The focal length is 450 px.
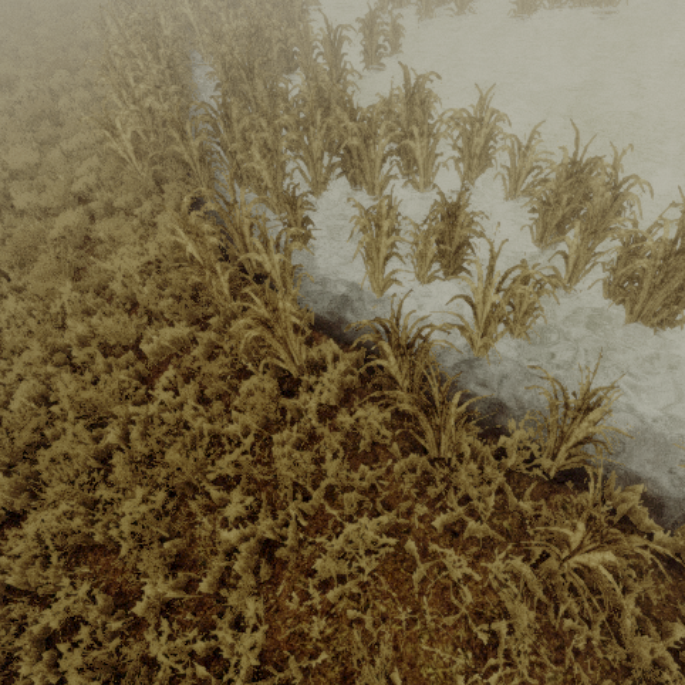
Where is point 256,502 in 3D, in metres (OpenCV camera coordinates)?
(-0.88, 1.64, 5.03)

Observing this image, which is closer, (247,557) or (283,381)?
(247,557)

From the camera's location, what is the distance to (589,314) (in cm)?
613

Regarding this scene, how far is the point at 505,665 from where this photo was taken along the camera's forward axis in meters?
4.05

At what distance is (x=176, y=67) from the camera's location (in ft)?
30.3

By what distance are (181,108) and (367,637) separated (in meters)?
10.0

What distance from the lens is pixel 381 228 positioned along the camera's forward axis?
224 inches

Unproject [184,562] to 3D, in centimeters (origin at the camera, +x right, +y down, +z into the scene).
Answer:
(-160, 222, 505)

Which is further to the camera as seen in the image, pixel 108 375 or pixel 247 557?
pixel 108 375

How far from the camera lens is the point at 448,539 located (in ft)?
15.3

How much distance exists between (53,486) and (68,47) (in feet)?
46.7

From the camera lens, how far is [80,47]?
1392 cm

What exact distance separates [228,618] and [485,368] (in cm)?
379

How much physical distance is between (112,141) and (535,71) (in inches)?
379

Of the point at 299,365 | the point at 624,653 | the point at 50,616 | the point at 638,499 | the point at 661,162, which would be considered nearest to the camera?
the point at 624,653

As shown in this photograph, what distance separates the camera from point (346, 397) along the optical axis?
572cm

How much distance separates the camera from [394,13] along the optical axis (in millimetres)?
13648

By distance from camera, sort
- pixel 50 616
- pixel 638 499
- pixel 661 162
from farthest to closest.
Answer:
pixel 661 162 → pixel 50 616 → pixel 638 499

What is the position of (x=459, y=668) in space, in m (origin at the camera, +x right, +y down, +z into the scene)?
(1.02, 2.76, 4.11)

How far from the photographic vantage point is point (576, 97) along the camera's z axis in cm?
946

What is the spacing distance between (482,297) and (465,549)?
8.43 feet

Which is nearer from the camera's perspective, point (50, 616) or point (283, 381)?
point (50, 616)

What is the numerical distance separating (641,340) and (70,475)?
715 centimetres
